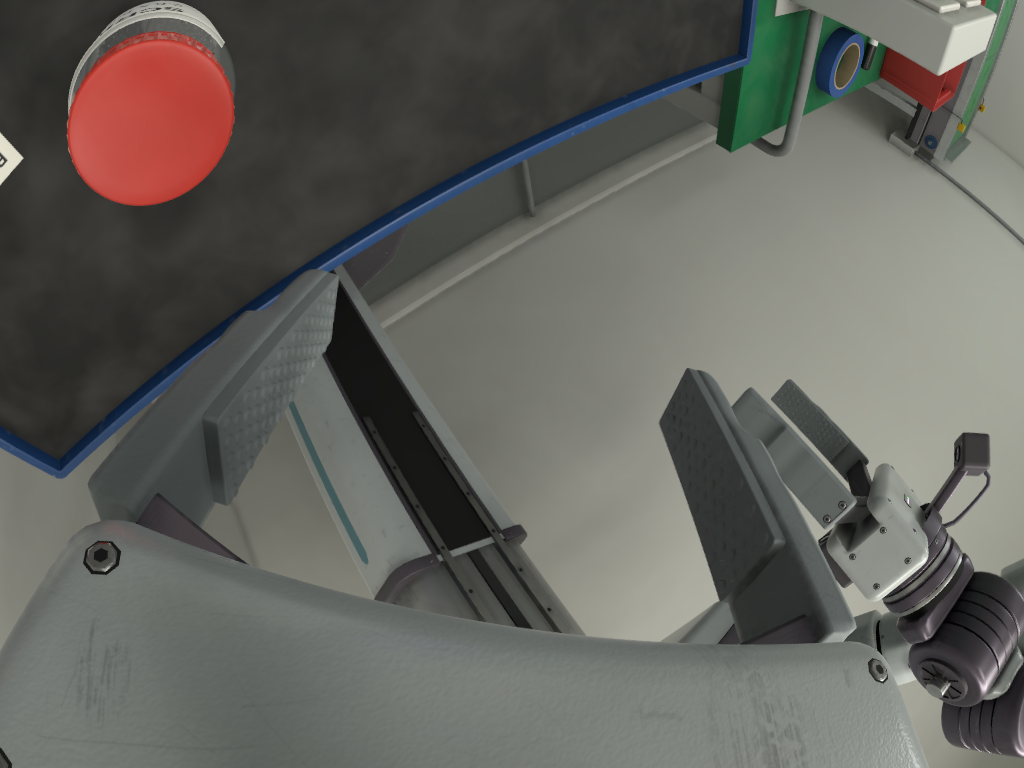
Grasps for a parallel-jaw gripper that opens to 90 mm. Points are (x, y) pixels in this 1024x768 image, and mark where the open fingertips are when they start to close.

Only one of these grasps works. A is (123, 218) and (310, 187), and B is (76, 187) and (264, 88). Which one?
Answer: B

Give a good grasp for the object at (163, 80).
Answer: [[51, 111], [252, 95]]

